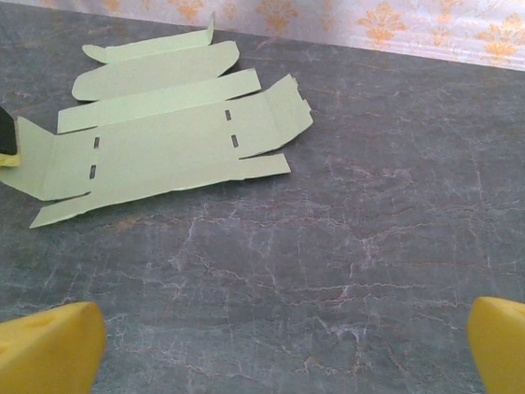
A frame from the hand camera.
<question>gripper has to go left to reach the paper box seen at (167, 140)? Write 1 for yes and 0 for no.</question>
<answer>1</answer>
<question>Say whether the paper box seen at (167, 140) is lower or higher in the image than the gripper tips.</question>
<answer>higher</answer>
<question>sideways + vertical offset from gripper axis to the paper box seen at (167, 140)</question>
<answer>left by 12.3 cm / down by 6.1 cm</answer>
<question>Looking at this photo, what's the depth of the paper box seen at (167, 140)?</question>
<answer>38.9 cm</answer>
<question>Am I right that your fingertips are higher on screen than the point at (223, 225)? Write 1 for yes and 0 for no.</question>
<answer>0</answer>
